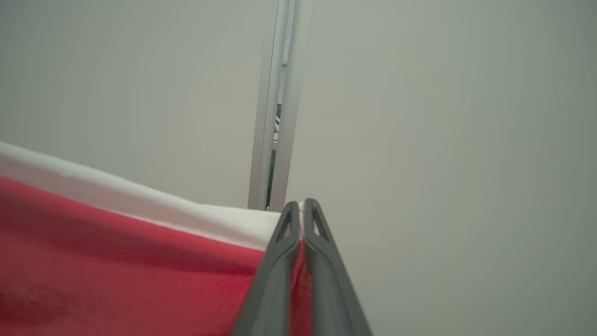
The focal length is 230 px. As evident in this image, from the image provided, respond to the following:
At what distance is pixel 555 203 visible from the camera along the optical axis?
1.300 ft

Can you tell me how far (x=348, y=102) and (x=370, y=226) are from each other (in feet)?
0.804

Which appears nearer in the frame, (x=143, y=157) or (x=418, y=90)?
(x=418, y=90)

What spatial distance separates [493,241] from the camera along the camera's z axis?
0.429m

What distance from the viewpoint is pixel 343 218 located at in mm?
477

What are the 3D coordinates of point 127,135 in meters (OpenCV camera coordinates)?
(-0.388, -0.114, 0.514)

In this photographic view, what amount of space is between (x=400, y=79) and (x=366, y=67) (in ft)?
0.204

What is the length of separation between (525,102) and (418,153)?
0.610ft

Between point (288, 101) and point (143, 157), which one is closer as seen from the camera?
point (288, 101)

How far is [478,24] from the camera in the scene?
1.183 ft

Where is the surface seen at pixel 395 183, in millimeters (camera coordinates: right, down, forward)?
(189, -5, 445)

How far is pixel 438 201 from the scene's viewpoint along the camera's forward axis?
1.432 ft

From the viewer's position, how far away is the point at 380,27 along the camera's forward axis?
1.260 feet

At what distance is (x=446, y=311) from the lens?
470mm

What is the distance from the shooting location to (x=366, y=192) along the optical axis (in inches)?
18.04

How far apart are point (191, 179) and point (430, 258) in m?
0.530

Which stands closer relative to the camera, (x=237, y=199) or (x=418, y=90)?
(x=418, y=90)

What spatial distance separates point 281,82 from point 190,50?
203mm

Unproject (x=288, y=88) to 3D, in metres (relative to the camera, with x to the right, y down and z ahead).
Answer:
(-0.019, -0.175, 0.414)

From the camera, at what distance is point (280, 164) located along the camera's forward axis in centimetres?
45.6

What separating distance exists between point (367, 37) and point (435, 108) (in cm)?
17.0
